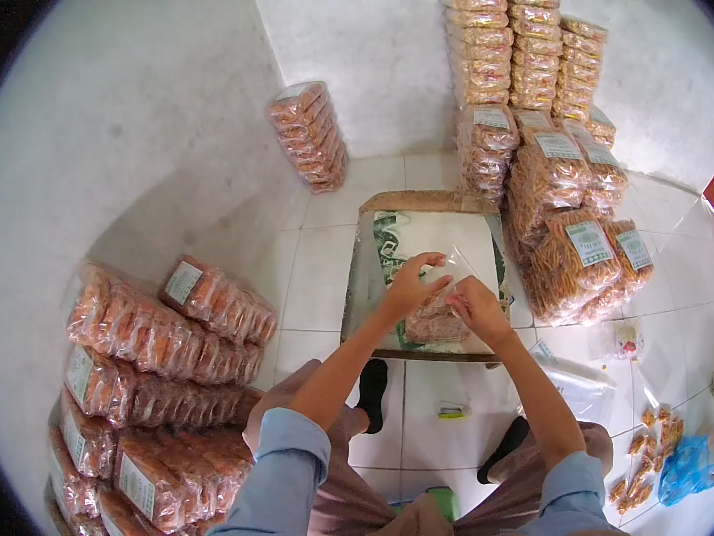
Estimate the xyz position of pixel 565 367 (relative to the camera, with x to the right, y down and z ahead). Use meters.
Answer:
(0.605, 0.286, 0.587)

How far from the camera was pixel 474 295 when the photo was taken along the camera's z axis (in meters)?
0.358

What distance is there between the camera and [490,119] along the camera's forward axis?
1.930 ft

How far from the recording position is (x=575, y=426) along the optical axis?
0.229 metres

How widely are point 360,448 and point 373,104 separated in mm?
1209

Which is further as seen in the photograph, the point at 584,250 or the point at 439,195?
the point at 439,195

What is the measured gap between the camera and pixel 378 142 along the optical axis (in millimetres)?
1112

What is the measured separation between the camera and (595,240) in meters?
0.420

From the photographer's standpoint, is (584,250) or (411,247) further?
(411,247)

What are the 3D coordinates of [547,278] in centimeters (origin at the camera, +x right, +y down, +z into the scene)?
(48.5, 2.2, 57.9)

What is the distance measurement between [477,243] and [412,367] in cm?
38.0

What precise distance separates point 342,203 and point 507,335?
87.4cm

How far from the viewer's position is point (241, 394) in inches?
28.31

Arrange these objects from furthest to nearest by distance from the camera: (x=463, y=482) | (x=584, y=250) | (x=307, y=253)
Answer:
(x=307, y=253)
(x=463, y=482)
(x=584, y=250)

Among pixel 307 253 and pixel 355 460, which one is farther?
pixel 307 253

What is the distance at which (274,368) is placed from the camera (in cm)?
80.0

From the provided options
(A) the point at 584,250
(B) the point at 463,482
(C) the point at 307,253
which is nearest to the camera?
(A) the point at 584,250

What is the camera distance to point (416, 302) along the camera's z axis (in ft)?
1.300

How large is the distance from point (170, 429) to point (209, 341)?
0.252 m

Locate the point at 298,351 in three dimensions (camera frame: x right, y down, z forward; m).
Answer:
(-0.186, 0.260, 0.822)

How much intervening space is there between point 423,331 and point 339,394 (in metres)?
0.231

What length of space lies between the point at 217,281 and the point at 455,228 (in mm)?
615

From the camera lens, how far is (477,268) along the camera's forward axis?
622 mm
